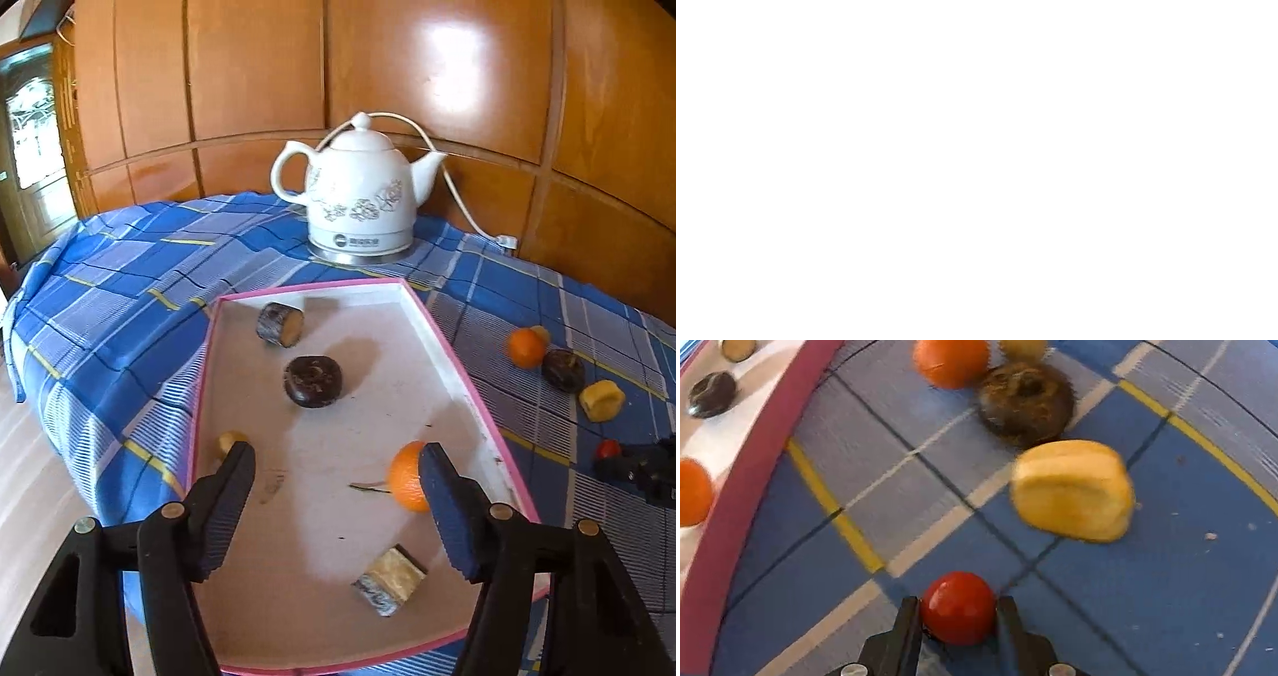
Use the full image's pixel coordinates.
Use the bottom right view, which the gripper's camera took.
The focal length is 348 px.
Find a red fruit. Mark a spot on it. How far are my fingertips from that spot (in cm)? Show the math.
Where the fingertips would meet: pixel (960, 609), depth ≈ 12.9 cm
Red fruit: pixel (959, 608), depth ≈ 11.1 cm
Forward = object depth - fingertip depth = 11.1 - 12.9 = -1.8 cm
Right of the fingertips ≈ 0.0 cm
Down from the fingertips ≈ -0.6 cm
Total distance = sqrt(forward^2 + right^2 + down^2) = sqrt((-1.8)^2 + 0.0^2 + (-0.6)^2) = 1.9 cm
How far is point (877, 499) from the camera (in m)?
0.156
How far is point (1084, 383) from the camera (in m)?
0.167
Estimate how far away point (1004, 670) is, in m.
0.090
